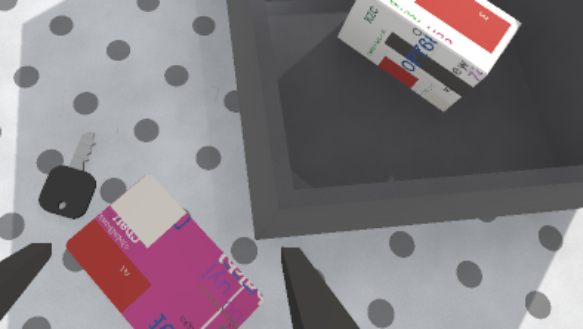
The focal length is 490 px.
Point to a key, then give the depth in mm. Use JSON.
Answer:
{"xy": [70, 184], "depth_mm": 237}

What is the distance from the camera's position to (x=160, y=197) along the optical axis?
0.246 m

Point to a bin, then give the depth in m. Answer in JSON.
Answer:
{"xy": [383, 128], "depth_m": 0.280}

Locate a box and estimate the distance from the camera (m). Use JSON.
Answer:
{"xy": [426, 28], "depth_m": 0.250}

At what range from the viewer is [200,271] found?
24.0 cm

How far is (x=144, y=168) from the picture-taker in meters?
0.250

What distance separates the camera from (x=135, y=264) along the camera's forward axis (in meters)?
0.235

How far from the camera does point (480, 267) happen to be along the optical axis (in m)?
0.269

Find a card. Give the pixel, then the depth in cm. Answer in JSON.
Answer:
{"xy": [164, 276], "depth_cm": 23.6}

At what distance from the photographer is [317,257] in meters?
0.254

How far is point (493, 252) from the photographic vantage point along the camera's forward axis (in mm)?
273

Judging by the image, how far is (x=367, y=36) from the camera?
0.903 feet
